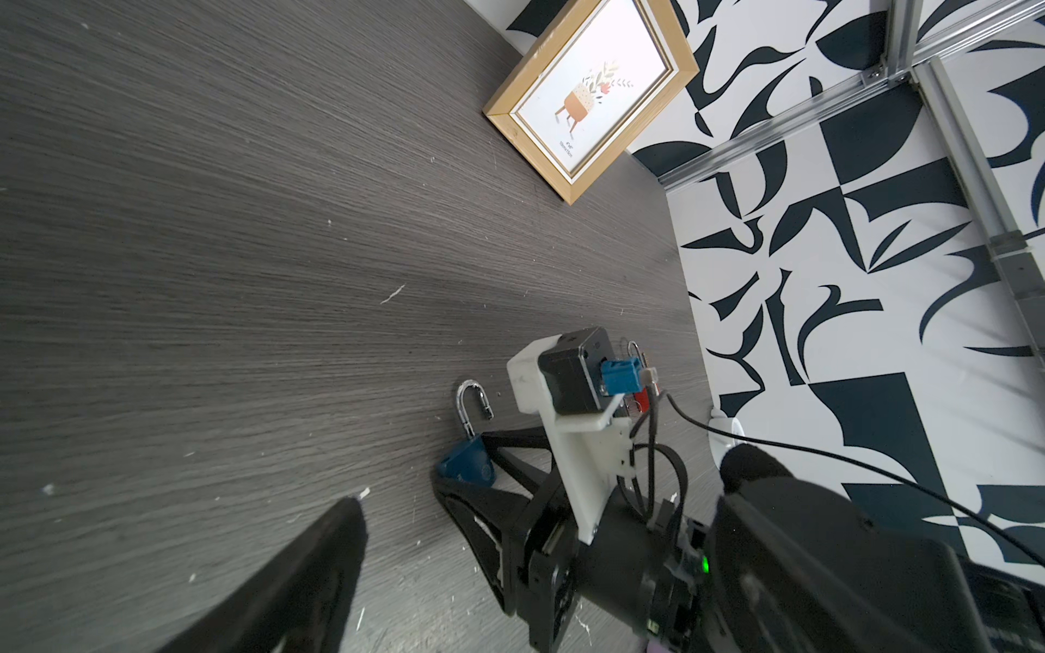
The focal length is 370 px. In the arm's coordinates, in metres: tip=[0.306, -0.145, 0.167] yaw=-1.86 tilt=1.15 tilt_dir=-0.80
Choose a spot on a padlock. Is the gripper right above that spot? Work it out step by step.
Padlock: at (469, 469)
Where the gripper would land: (309, 514)
Error right in the picture ≈ 0.092 m
Error up in the picture ≈ 0.024 m
Picture right, in the arm's axes = (cos(yaw), sin(yaw)) = (cos(-1.86), sin(-1.86)) = (-0.285, -0.958)
Picture up, in the arm's axes = (-sin(yaw), cos(yaw)) = (0.958, -0.285)
Move = error right × picture right + error up × picture up = 0.092 × (-0.285, -0.958) + 0.024 × (0.958, -0.285) = (-0.003, -0.095) m
Target = tip + move = (0.306, -0.145) + (-0.003, -0.095) = (0.303, -0.240) m
Length of the move = √((-0.003)² + (-0.095)²) = 0.095 m
Lined up (within 0.02 m)? 0.095 ≥ 0.02, so no
